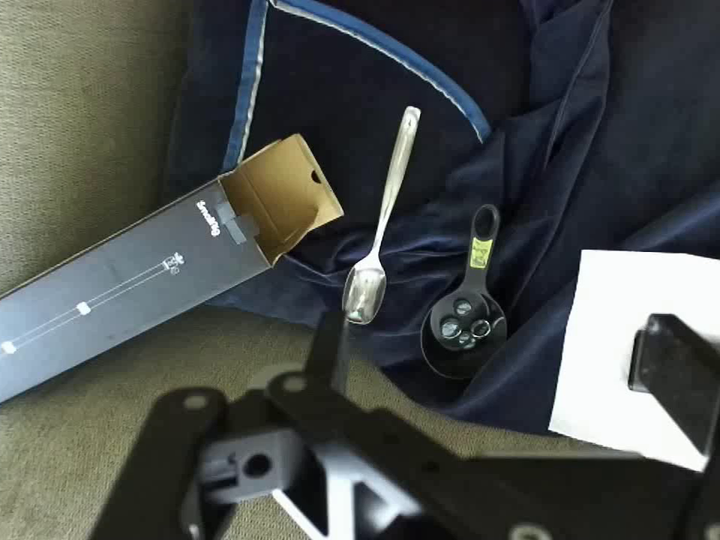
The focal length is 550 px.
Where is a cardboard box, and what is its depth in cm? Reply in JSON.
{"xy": [210, 241], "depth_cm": 46.9}
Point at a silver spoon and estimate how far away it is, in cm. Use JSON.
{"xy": [364, 293], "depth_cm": 51.2}
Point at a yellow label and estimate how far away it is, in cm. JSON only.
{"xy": [480, 244], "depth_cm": 48.3}
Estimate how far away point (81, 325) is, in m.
0.497
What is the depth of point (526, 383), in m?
0.504
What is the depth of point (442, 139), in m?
0.514
